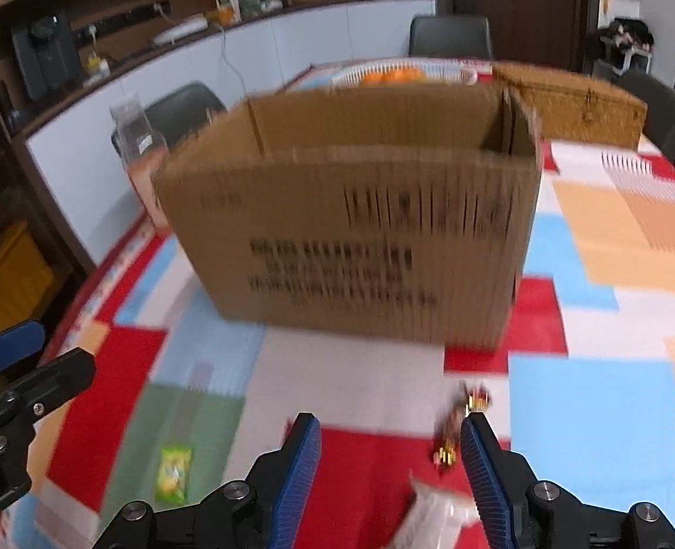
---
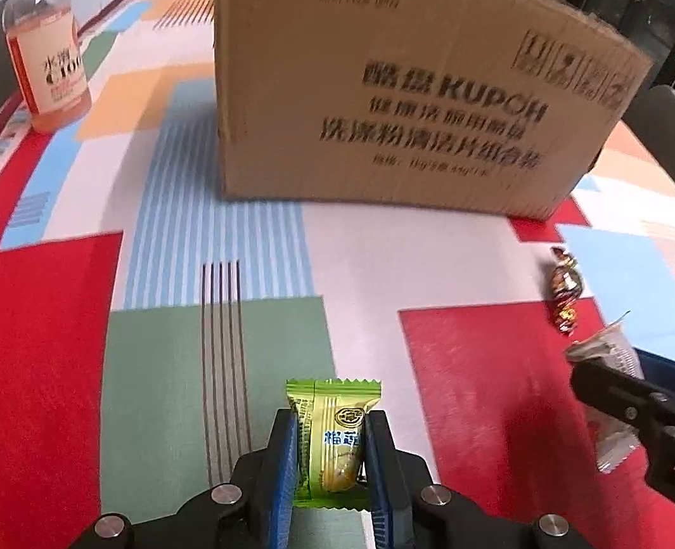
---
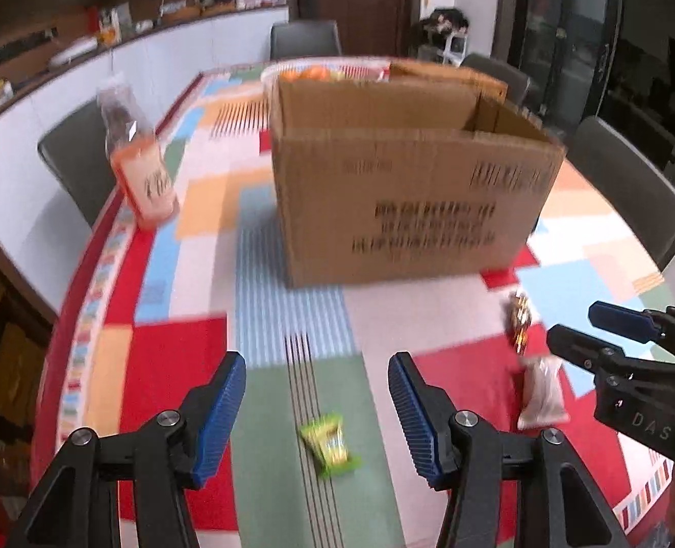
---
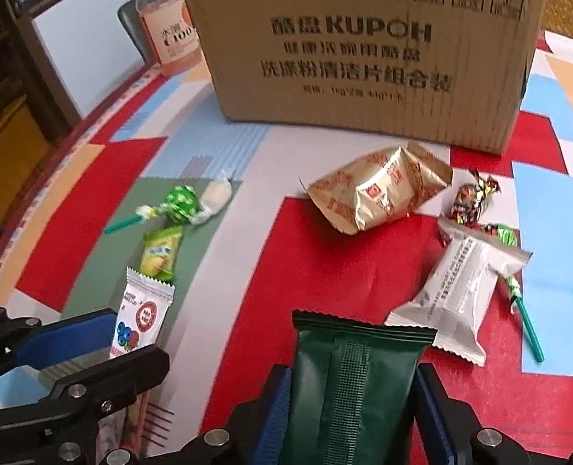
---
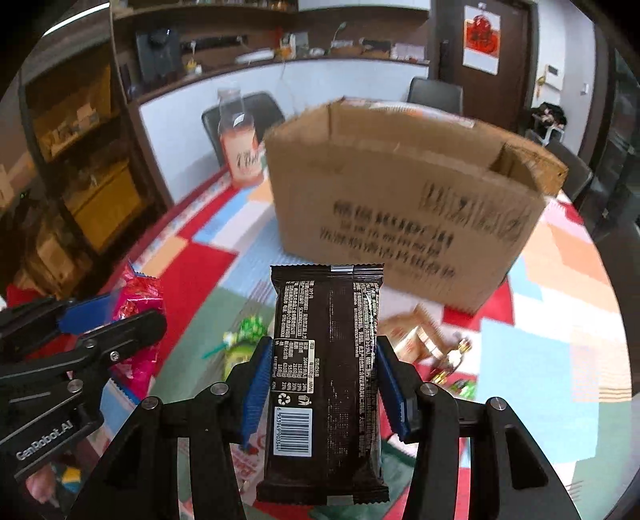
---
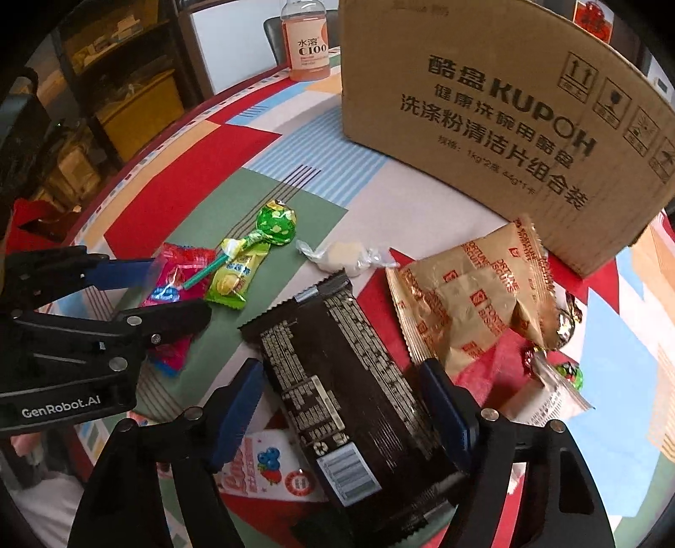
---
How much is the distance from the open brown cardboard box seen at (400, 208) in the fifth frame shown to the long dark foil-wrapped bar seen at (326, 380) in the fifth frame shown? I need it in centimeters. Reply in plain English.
Close to 13.6 centimeters.
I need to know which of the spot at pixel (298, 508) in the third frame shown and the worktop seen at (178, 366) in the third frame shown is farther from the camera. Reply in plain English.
It would be the worktop seen at (178, 366) in the third frame shown.
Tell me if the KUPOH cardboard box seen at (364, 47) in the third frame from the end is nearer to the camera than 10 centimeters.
no
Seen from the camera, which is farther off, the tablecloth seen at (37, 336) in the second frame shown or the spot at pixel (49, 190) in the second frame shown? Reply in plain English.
The spot at pixel (49, 190) in the second frame shown is further away.
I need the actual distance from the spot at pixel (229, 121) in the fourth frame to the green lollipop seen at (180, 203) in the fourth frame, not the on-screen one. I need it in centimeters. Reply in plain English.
approx 11.8 centimeters
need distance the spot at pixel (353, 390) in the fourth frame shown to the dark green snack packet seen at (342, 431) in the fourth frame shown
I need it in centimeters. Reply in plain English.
1.4 centimeters or so.
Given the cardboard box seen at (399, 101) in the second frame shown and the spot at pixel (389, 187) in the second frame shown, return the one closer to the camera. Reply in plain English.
Should be the cardboard box seen at (399, 101) in the second frame shown.
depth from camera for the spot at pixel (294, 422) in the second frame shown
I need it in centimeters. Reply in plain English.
About 10.8 centimeters from the camera.
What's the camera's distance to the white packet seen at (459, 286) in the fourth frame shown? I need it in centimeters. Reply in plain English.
That's 13.5 centimeters.
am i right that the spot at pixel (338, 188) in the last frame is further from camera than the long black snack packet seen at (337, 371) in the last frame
yes
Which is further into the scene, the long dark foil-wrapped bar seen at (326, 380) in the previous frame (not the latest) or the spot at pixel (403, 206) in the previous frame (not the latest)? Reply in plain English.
The spot at pixel (403, 206) in the previous frame (not the latest), by depth.
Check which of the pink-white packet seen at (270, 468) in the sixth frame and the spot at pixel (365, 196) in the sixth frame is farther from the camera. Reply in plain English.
That's the spot at pixel (365, 196) in the sixth frame.
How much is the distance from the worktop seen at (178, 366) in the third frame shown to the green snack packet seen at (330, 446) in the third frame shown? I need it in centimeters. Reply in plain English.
Approximately 14.3 centimeters.
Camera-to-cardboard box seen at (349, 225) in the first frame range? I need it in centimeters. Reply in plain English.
About 19.4 centimeters.
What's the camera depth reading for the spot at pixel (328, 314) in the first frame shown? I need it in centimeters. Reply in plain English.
The depth is 26.0 centimeters.
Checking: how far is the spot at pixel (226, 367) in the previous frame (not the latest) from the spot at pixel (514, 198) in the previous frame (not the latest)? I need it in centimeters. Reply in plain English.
Just about 26.3 centimeters.
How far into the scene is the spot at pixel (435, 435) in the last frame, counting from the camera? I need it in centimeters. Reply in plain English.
8.8 centimeters.
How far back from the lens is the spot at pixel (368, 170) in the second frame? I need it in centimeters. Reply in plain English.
The camera is 21.5 centimeters from the spot at pixel (368, 170) in the second frame.
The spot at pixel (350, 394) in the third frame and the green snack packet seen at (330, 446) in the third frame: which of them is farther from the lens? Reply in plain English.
The spot at pixel (350, 394) in the third frame.
